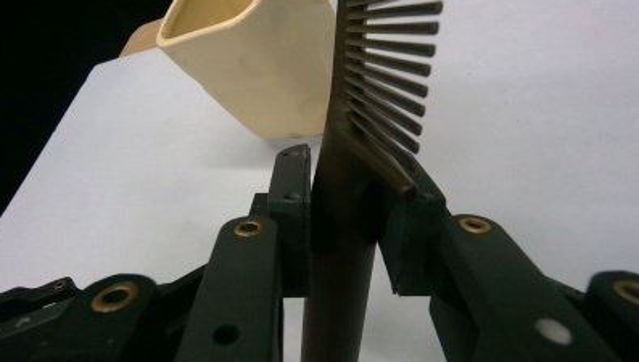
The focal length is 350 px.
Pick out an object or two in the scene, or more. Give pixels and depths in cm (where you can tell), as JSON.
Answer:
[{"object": "comb", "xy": [379, 86]}, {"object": "cup", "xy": [250, 61], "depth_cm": 19.2}]

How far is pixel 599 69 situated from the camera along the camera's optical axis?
19.0cm

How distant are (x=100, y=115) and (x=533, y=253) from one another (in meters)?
0.50

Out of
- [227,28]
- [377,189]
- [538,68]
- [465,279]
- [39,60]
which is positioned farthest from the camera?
[39,60]

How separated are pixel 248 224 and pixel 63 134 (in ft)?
1.75

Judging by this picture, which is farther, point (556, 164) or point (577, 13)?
point (577, 13)

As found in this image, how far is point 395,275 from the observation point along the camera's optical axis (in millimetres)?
83

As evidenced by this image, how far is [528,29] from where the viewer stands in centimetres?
22.2

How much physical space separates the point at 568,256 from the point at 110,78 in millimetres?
561

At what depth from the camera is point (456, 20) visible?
25.5 centimetres

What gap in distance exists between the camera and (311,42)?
0.20m

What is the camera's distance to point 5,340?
13.2cm

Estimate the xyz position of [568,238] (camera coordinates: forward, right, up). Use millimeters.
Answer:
(161, 115, -27)

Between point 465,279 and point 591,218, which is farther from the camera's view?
point 591,218

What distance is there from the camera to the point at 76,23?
1.04 metres

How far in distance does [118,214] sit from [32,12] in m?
0.97

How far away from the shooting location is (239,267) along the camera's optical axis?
0.210ft

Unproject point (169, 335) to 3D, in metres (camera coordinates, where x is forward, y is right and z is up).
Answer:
(0.066, -0.028, -0.029)
